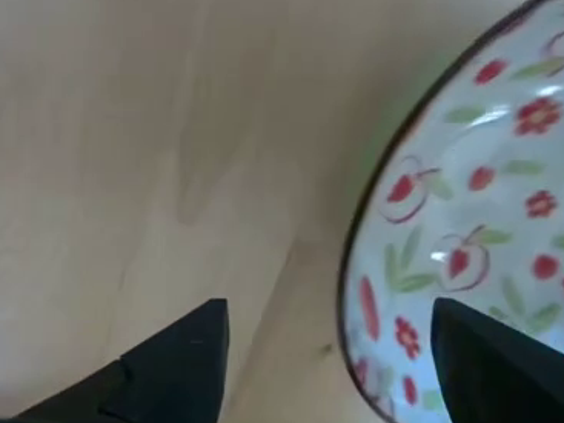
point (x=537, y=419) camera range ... 6cm.
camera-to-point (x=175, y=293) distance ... 17cm.
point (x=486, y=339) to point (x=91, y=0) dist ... 12cm.
